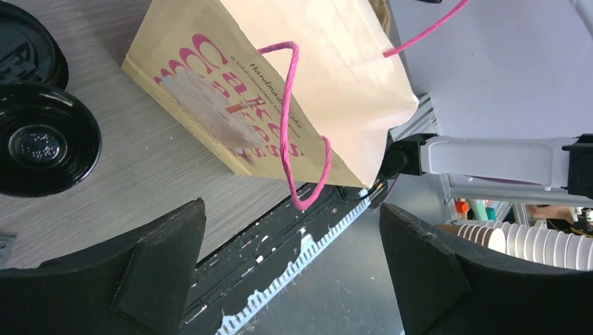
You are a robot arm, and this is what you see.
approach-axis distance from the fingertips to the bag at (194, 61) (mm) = 150
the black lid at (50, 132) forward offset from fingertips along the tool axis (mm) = 143
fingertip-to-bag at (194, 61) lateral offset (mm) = left: 83
